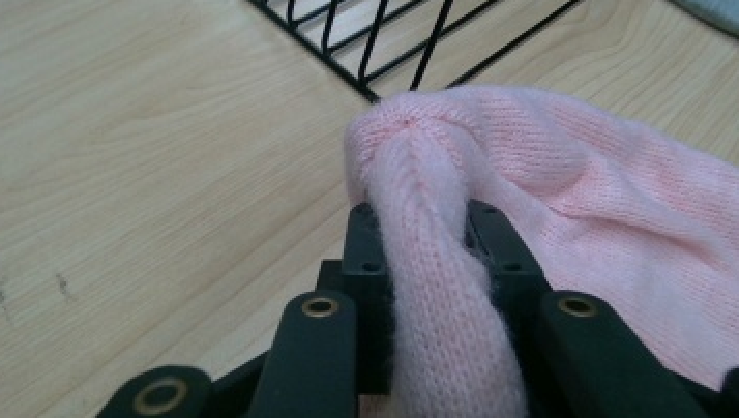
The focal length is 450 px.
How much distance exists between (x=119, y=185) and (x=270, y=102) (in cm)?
8.1

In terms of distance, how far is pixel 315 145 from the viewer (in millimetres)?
213

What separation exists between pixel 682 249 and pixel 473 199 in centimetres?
10.5

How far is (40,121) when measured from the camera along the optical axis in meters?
0.230

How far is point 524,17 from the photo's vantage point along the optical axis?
0.834ft

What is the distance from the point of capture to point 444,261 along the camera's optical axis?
7.8 cm

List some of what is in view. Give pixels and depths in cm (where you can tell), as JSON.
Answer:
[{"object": "wire rack", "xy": [404, 13]}, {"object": "pink beanie", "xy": [603, 199], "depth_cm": 16.1}]

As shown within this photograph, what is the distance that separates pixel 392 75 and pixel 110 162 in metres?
0.144

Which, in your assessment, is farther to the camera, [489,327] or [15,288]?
[15,288]

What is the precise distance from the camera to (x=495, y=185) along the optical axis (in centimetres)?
13.5

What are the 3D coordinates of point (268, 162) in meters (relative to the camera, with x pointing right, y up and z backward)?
(-0.047, 0.022, -0.210)

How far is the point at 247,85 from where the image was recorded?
0.236 meters

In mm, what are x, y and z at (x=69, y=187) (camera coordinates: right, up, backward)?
(-138, 10, -208)

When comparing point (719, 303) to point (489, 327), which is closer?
point (489, 327)

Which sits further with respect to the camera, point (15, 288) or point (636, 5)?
point (636, 5)

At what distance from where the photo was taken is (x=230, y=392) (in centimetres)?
6.7

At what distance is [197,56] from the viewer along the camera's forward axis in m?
0.249

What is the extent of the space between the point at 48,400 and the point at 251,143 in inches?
5.02
